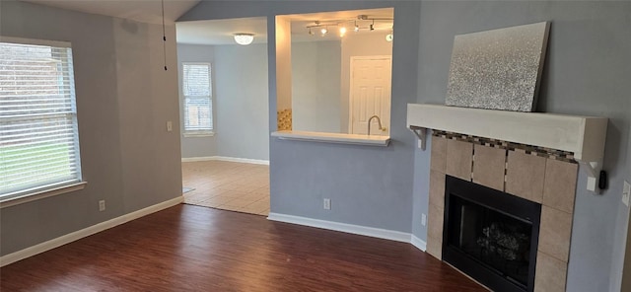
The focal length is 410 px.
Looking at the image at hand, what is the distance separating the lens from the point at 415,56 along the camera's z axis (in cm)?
371

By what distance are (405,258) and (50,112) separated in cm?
348

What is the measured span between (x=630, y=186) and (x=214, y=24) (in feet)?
14.3

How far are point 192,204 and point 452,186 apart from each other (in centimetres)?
330

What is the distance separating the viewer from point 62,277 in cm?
324

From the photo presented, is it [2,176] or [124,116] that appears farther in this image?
[124,116]

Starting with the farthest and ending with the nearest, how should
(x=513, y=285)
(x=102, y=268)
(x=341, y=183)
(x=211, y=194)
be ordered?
(x=211, y=194), (x=341, y=183), (x=102, y=268), (x=513, y=285)

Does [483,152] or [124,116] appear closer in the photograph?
[483,152]

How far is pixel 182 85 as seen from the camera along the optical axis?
7824 millimetres

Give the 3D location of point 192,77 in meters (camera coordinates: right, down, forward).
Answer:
(-2.38, -1.33, 7.87)

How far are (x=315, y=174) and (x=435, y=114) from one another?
1559 mm

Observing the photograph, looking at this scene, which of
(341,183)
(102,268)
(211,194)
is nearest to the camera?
(102,268)

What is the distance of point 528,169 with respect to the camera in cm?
264

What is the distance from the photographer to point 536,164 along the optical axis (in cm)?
259

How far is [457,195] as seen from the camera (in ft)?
10.9

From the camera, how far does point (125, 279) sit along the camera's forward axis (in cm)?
320

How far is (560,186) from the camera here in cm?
245

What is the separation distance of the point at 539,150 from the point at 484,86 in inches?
22.8

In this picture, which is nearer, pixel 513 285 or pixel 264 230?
pixel 513 285

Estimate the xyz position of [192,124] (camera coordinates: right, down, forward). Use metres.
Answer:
(-2.44, -0.42, 8.07)

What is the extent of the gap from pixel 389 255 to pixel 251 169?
421 cm

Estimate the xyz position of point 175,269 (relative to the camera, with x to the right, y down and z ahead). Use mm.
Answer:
(-1155, 1025, 3367)

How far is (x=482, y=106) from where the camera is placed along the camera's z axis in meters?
2.86
